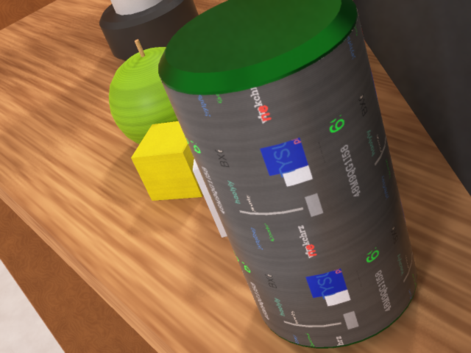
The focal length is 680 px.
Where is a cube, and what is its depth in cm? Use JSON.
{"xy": [166, 163], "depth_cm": 35.9}
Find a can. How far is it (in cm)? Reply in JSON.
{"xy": [296, 163], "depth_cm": 20.7}
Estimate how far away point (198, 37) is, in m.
0.222
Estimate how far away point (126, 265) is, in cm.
34.1
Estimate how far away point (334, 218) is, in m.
0.221
